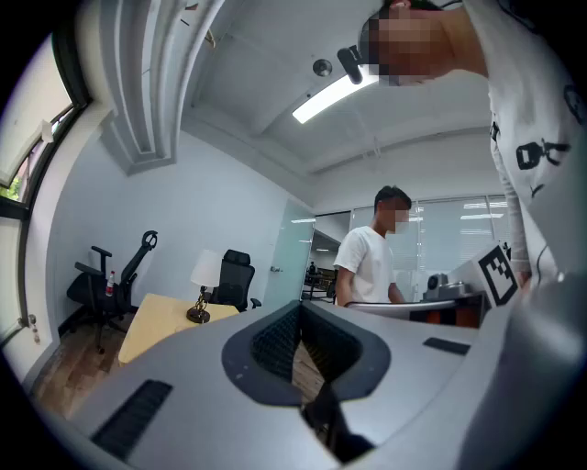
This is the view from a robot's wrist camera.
Input: the depth at point x=246, y=269?
Output: The depth at point x=246, y=269 is 1.73 m.
Input: How far does point x=281, y=200 lie from the point of view of this shot?
Output: From the viewpoint of this photo, point x=281, y=200 is 2.47 m away.
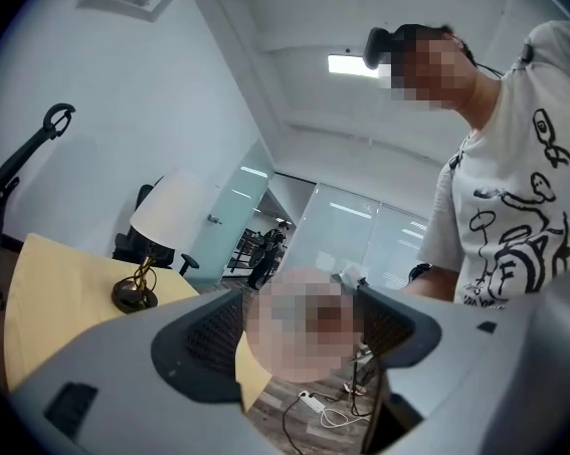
Input: the depth at point x=291, y=104?
Output: The depth at point x=291, y=104 is 2.30 m.
Input: How far does point x=381, y=280 lie from the point of view of this shot?
Output: From the viewpoint of this photo, point x=381, y=280 is 1.81 m away.
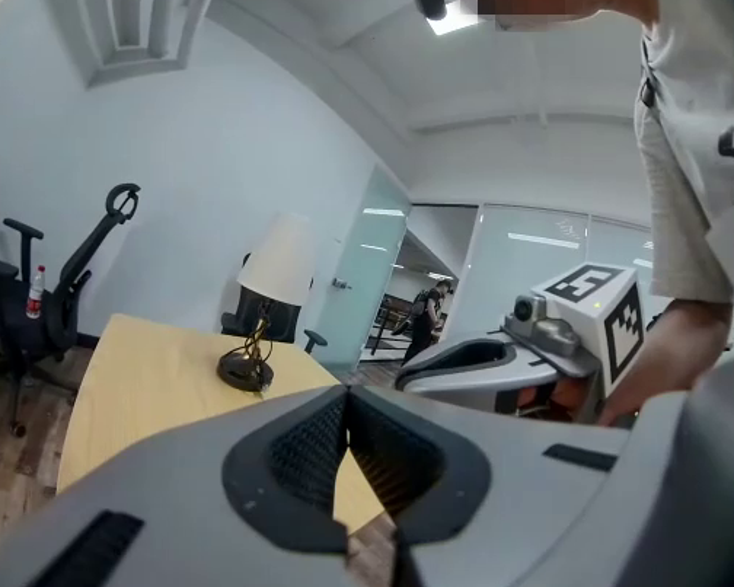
Input: the depth at point x=526, y=300?
Output: The depth at point x=526, y=300 is 0.16 m.
Input: How far does point x=361, y=136 lie from the point of view of this shot?
Output: From the viewpoint of this photo, point x=361, y=136 is 1.98 m away.
